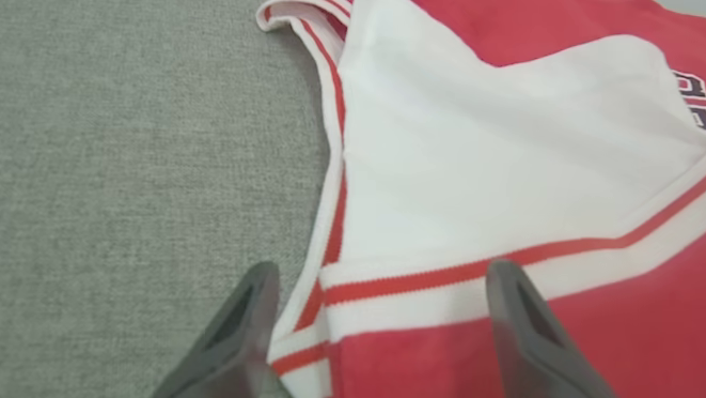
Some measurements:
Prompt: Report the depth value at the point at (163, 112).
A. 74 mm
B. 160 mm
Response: B

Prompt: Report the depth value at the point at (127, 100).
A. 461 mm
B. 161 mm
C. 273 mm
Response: B

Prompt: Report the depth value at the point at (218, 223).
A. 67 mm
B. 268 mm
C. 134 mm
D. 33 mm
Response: C

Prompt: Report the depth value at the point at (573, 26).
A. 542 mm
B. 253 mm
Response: B

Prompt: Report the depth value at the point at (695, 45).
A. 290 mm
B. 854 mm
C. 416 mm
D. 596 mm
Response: A

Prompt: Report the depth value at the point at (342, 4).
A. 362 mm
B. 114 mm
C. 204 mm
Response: C

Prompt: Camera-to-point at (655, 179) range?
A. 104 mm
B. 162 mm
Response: B

